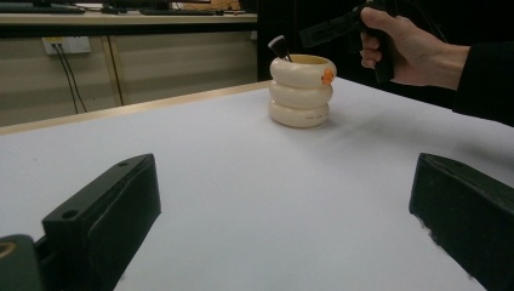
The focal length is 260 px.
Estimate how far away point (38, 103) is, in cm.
122.4
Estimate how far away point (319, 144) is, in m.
0.377
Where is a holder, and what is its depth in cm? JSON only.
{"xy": [302, 91], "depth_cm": 38.8}
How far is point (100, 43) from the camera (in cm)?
130.1
